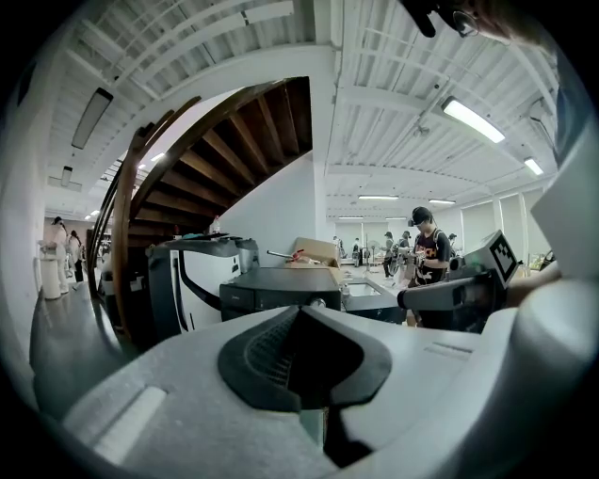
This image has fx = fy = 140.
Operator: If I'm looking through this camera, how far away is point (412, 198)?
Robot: 3.91m
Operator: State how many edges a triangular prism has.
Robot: A triangular prism has nine edges.
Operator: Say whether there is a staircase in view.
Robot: Yes, there is.
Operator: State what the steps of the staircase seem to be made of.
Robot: Brown wood
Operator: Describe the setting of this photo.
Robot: It is a large, bright indoor workspace with a white ceiling, strip lights and several people in the background.
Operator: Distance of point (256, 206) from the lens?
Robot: 2.13m
